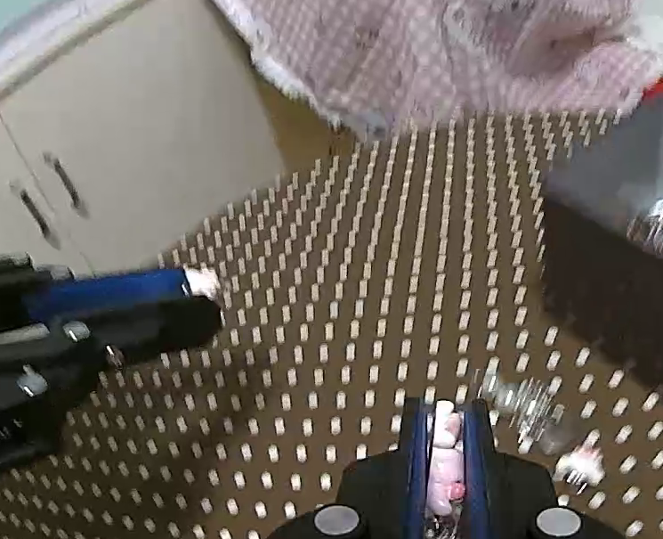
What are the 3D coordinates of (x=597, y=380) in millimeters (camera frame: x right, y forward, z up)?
(98, 185, -42)

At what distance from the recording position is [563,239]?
0.574ft

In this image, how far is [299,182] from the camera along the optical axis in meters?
0.335

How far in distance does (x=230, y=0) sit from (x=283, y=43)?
131 millimetres

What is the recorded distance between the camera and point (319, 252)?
0.929 ft

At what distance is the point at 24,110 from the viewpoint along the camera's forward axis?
0.709 meters

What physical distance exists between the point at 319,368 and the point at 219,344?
0.056 m

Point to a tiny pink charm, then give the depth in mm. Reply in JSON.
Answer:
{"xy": [445, 466], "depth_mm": 102}

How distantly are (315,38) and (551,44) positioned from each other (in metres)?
0.461

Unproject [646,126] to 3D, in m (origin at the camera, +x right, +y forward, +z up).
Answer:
(0.125, 0.191, 0.060)

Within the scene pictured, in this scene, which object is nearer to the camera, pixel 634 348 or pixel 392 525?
pixel 392 525

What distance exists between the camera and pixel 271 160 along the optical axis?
3.863 feet

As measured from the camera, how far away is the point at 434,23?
71.0 centimetres

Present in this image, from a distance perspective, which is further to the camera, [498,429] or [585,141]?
[585,141]

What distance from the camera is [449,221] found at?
272 millimetres

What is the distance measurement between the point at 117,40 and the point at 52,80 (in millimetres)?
134

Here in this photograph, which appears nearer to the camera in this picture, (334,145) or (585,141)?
(585,141)

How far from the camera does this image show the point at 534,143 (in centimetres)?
30.1
